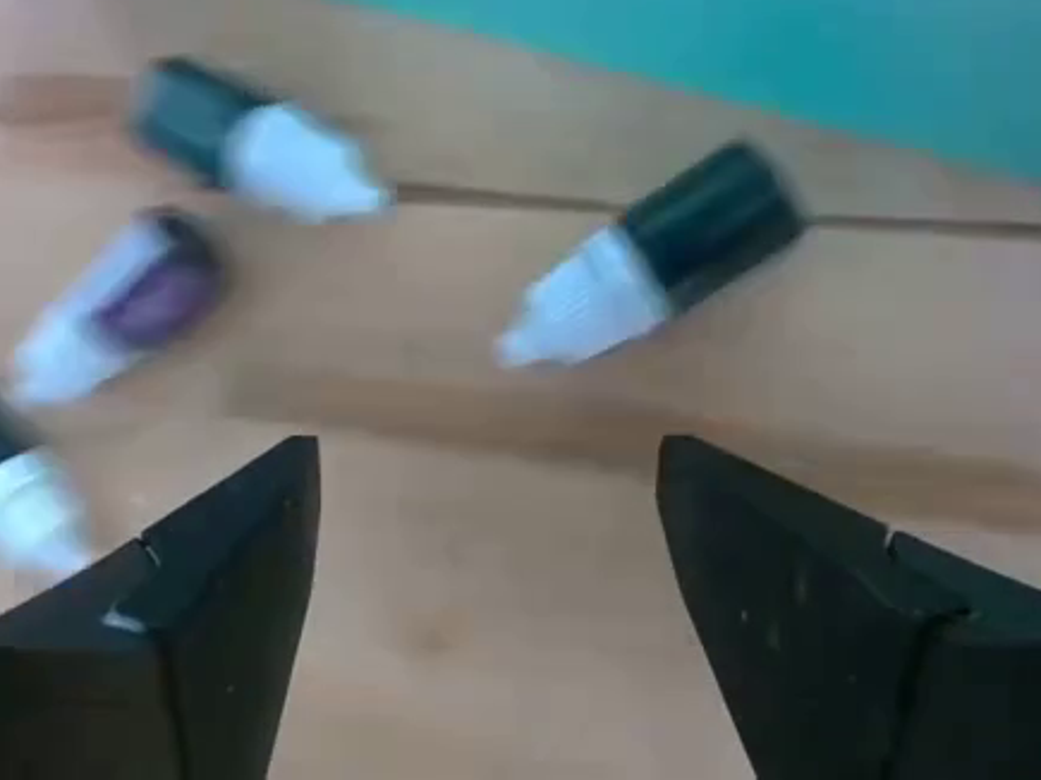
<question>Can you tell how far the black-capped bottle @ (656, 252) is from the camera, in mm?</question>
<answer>About 118 millimeters.</answer>
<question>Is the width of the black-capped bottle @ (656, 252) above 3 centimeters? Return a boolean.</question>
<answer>False</answer>
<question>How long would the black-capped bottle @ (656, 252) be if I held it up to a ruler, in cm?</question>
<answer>About 5.2 centimeters.</answer>
